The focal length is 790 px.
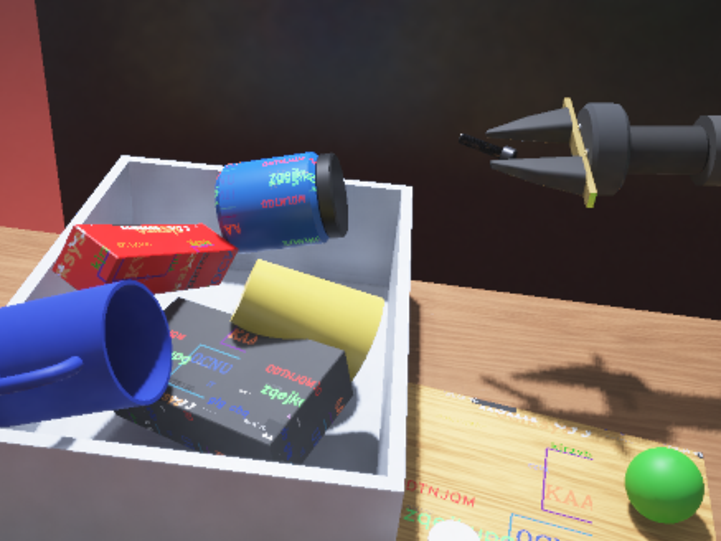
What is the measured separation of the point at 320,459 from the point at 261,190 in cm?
23.6

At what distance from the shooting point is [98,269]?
0.550 m

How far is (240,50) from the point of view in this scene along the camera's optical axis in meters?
0.969

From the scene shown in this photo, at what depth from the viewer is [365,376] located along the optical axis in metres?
0.727

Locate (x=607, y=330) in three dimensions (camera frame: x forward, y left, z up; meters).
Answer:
(0.832, -0.258, -0.063)

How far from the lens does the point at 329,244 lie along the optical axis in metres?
0.833

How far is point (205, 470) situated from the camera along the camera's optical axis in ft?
1.536

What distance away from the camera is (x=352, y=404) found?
2.277 ft

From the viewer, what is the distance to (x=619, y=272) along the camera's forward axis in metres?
1.085

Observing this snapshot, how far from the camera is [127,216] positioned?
81.2cm

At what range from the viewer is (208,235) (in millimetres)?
698

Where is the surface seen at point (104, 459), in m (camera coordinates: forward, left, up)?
(0.469, 0.154, -0.114)

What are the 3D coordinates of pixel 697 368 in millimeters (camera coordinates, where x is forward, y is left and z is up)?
(791, -332, -97)
